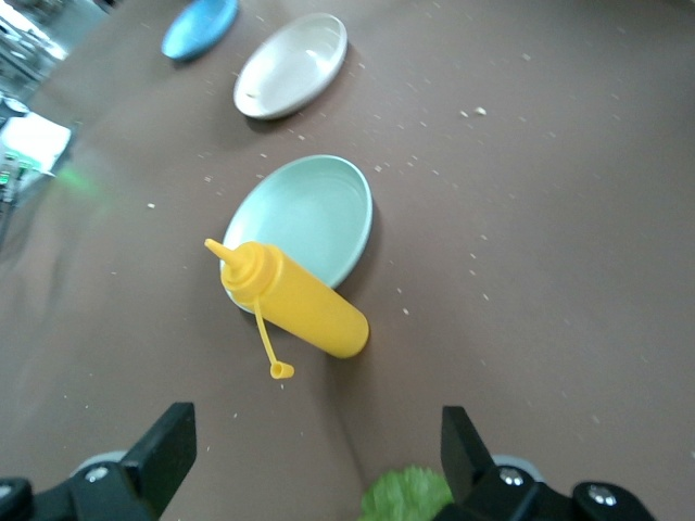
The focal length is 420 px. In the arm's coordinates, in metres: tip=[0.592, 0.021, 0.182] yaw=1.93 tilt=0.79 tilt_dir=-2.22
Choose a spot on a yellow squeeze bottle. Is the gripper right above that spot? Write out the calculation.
Yellow squeeze bottle: at (266, 282)
Going straight down, the gripper lands at: (458, 455)
Error right in the picture ≈ -0.070 m
Error up in the picture ≈ 0.097 m
Picture right, in the arm's axes = (cos(yaw), sin(yaw)) = (cos(1.93), sin(1.93)) = (-0.352, 0.936)
Picture up, in the arm's axes = (-sin(yaw), cos(yaw)) = (-0.936, -0.352)
Move = error right × picture right + error up × picture up = -0.070 × (-0.352, 0.936) + 0.097 × (-0.936, -0.352) = (-0.066, -0.100) m
Goal = tip + move = (0.592, 0.021) + (-0.066, -0.100) = (0.526, -0.079) m
Distance to move = √((-0.066)² + (-0.100)²) = 0.120 m
Lined up (within 0.02 m)? 0.120 ≥ 0.02, so no
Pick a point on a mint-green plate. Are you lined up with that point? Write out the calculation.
Mint-green plate: at (310, 208)
Going straight down, the gripper lands at: (458, 455)
Error right in the picture ≈ -0.134 m
Error up in the picture ≈ 0.272 m
Picture right, in the arm's axes = (cos(yaw), sin(yaw)) = (cos(1.93), sin(1.93)) = (-0.352, 0.936)
Picture up, in the arm's axes = (-sin(yaw), cos(yaw)) = (-0.936, -0.352)
Move = error right × picture right + error up × picture up = -0.134 × (-0.352, 0.936) + 0.272 × (-0.936, -0.352) = (-0.207, -0.221) m
Goal = tip + move = (0.592, 0.021) + (-0.207, -0.221) = (0.385, -0.200) m
Distance to move = √((-0.207)² + (-0.221)²) = 0.303 m
Lined up (within 0.02 m)? 0.303 ≥ 0.02, so no
